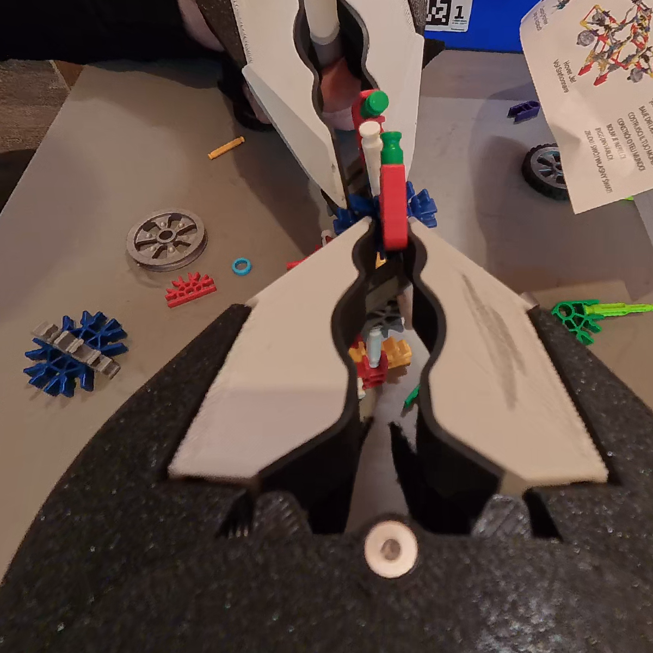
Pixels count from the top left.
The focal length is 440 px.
foreground pick, the surface at (394, 381) vs the surface at (119, 67):
surface at (394, 381)
the surface at (376, 159) depth (from camera) (centimeters):
12.4
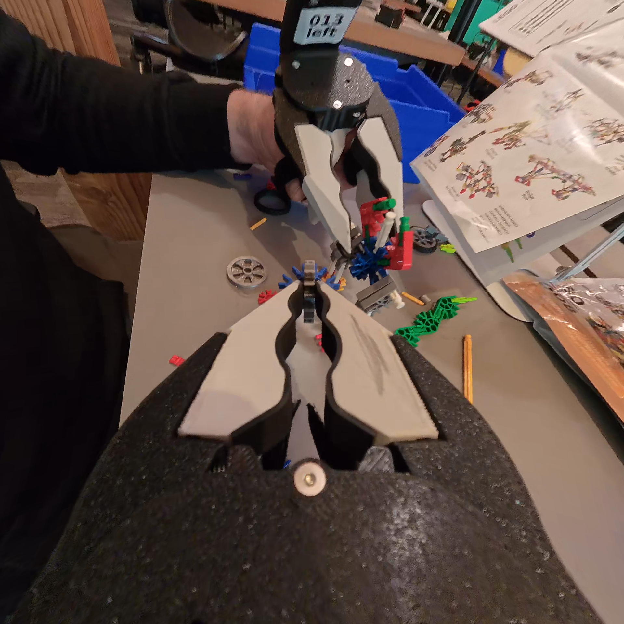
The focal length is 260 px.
foreground pick, the surface at (339, 417) vs the surface at (10, 315):
surface at (339, 417)
the surface at (445, 359) depth (from camera) (centimeters):
24.9
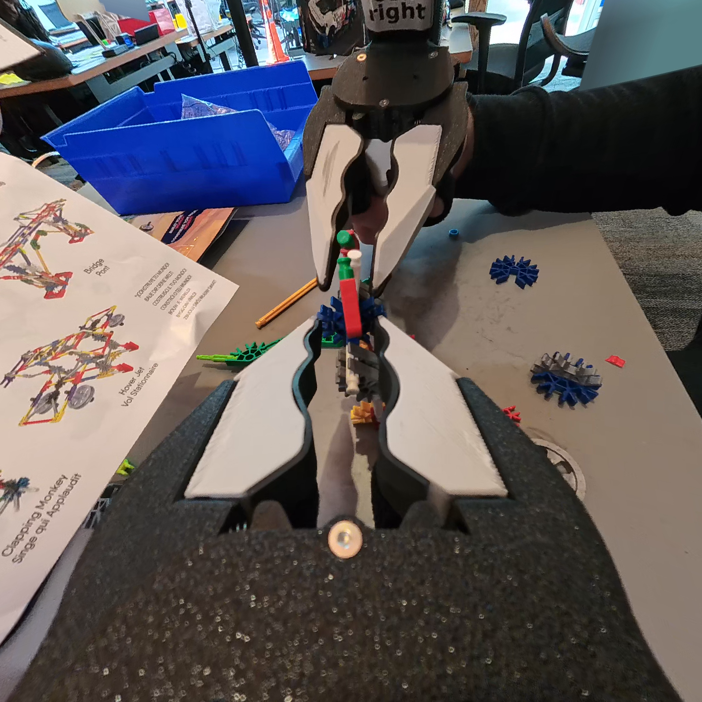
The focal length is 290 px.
foreground pick, the surface at (104, 372) vs the surface at (412, 377):
surface at (412, 377)
the surface at (545, 327) depth (from camera) (centimeters):
22.3
